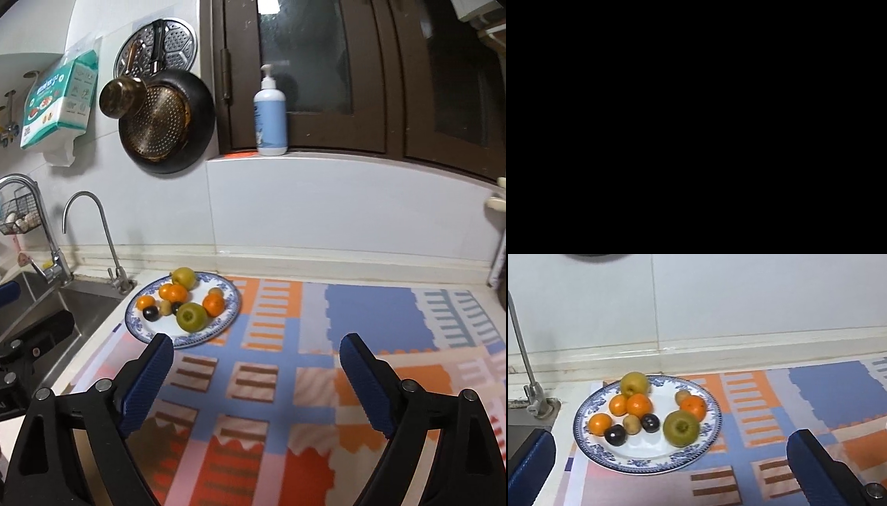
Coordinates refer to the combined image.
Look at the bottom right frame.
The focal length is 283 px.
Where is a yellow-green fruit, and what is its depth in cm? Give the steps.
Pixel: (634, 384)
Edges: (620, 383), (649, 383)
Apparent size = 649 − 620 = 29 px
Physical size ≈ 4.5 cm
Distance from the camera = focal length × physical size ÷ apparent size = 283 × 4.5 ÷ 29 = 43.9 cm
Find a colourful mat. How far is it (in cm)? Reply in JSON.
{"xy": [766, 498], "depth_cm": 27.8}
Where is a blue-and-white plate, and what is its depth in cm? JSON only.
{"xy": [601, 455], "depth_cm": 34.0}
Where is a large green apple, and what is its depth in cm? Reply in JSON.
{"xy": [681, 428], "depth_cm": 34.6}
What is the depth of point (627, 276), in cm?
45.9
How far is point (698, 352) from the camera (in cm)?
51.9
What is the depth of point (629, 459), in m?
0.335
